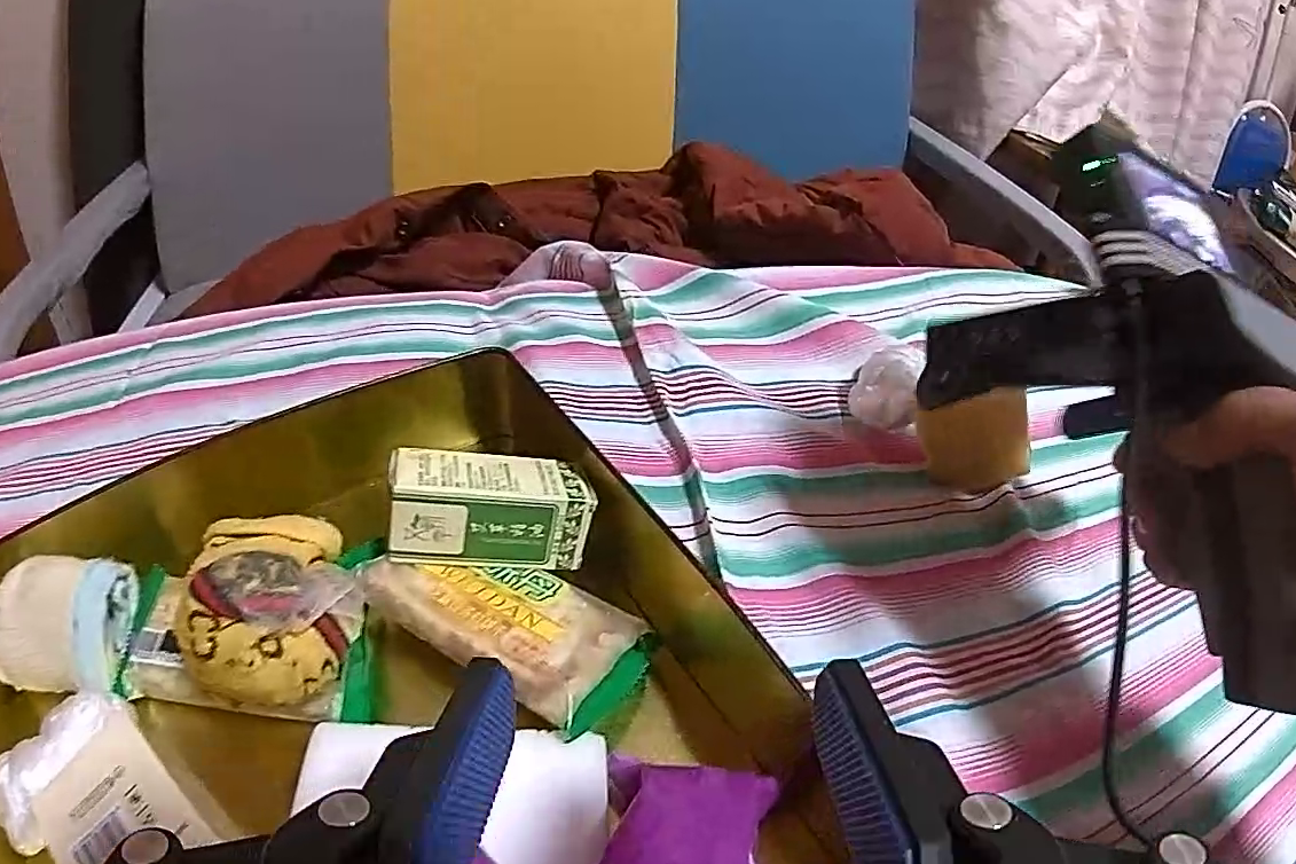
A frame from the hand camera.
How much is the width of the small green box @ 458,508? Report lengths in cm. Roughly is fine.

Approx. 4 cm.

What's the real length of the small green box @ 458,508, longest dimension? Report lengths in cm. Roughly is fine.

Approx. 7 cm.

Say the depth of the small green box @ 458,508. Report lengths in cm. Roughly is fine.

Approx. 23 cm.

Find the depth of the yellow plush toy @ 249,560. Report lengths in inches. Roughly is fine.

Approx. 7 in.

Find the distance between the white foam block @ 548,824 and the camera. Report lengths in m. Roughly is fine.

Approx. 0.18 m.

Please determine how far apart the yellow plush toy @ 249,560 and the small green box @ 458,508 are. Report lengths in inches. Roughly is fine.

Approx. 3 in.

